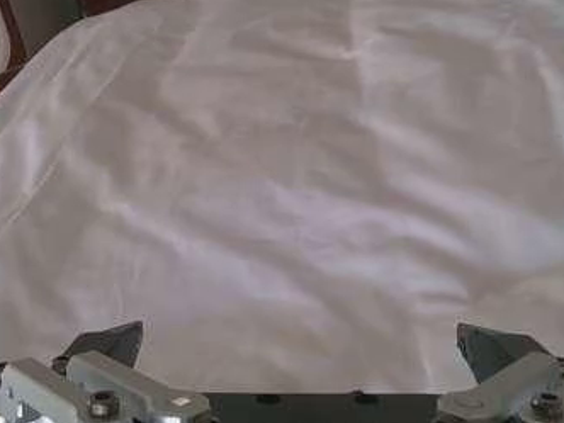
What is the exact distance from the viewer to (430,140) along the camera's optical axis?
55.5 cm

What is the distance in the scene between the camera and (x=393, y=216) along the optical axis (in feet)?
1.63

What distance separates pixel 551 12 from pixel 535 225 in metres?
0.34

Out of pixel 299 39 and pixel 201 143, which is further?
pixel 299 39

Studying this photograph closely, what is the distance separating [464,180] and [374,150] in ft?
0.34

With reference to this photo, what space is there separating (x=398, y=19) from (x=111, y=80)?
46.4 cm

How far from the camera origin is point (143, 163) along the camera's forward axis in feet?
2.33

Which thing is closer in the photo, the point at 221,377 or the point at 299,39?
the point at 221,377

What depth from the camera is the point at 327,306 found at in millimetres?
445

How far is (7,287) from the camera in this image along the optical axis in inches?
22.88

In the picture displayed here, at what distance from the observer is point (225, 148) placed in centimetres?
67.4

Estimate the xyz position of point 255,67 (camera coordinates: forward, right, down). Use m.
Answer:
(0.855, -0.034, -0.187)

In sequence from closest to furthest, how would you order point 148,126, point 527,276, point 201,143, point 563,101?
point 527,276 → point 563,101 → point 201,143 → point 148,126

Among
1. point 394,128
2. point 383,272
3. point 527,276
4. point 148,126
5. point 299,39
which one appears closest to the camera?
point 527,276

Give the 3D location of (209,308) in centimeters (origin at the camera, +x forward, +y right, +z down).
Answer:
(48.3, -5.2, 7.0)

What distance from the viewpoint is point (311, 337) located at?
16.86 inches

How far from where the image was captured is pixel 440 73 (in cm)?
64.3

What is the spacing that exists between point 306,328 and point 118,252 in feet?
0.72

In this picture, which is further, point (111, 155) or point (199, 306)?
point (111, 155)

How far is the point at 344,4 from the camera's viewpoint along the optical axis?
96.5 centimetres

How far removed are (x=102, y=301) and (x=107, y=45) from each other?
83.2cm

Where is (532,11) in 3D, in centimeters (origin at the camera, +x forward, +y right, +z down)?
(69.3, 26.4, -21.1)

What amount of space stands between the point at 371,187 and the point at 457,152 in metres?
0.07
